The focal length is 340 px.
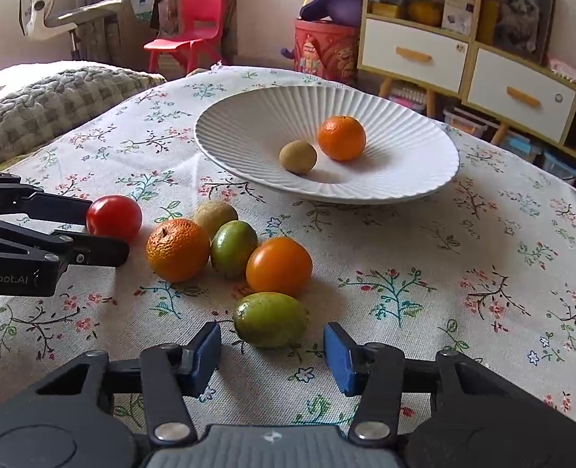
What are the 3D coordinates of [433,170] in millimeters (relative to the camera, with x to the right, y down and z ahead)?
(107, -47, 230)

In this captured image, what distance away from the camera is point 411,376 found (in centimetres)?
8.5

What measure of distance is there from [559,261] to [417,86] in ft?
3.42

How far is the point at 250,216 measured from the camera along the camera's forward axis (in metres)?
0.23

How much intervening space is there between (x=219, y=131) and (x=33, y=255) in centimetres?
17.7

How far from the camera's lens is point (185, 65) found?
1.47 m

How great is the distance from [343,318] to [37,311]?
17.6 cm

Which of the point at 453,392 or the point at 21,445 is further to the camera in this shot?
the point at 453,392

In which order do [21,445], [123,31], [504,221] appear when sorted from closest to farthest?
[21,445] → [504,221] → [123,31]

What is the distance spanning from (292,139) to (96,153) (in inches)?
7.61

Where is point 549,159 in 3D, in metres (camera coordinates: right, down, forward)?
(0.930, -0.278, 0.916)

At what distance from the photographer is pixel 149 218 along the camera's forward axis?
0.23 meters

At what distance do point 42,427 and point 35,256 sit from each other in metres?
0.10

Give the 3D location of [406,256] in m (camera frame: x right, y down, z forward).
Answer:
(0.076, 0.013, 0.208)

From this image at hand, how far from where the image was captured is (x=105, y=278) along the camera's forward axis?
0.18 m

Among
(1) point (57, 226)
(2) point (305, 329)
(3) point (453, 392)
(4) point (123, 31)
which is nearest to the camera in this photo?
(3) point (453, 392)

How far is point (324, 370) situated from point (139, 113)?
355mm

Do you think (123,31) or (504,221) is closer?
(504,221)

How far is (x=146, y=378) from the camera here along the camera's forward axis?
0.237 ft

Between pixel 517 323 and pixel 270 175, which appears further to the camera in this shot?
pixel 270 175

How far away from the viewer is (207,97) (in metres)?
0.40

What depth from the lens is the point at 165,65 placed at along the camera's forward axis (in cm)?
151.9

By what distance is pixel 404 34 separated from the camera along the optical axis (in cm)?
94.6
